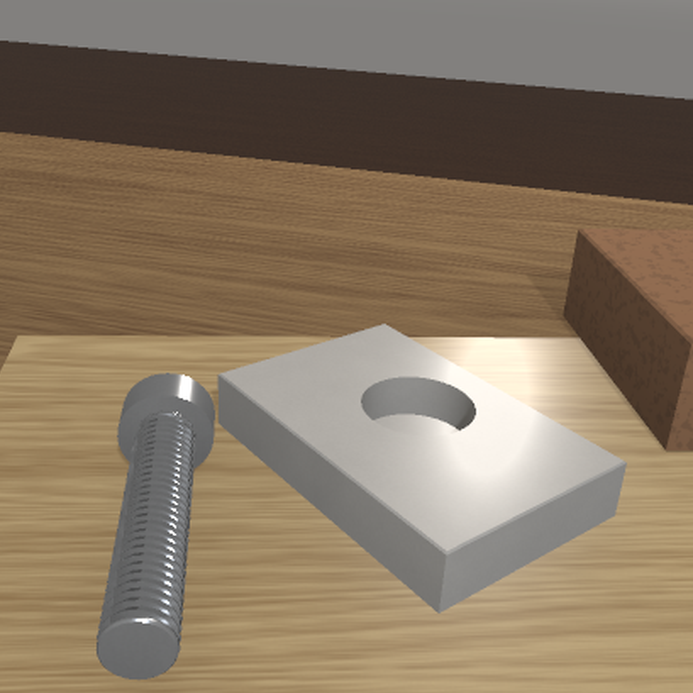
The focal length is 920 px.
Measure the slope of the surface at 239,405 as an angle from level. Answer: 89°
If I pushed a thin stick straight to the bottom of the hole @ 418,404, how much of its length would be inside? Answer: 0.5 inches
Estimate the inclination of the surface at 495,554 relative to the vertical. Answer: 0°
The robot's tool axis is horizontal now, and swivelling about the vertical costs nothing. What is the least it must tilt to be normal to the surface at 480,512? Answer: 90°
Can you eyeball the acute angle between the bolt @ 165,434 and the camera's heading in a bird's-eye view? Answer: 8°
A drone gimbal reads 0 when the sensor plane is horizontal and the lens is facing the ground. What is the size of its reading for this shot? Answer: 63°
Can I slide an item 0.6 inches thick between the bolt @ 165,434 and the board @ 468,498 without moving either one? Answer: no
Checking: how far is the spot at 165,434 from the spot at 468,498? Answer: 2.9 inches
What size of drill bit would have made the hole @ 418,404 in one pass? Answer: 1.2 inches
